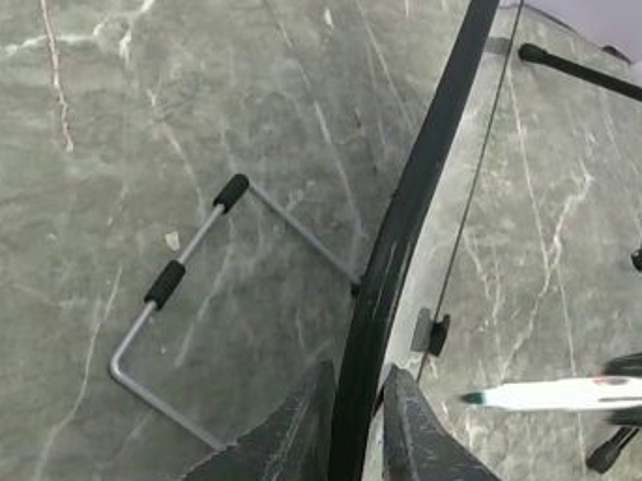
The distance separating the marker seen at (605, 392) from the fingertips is 105 millimetres.
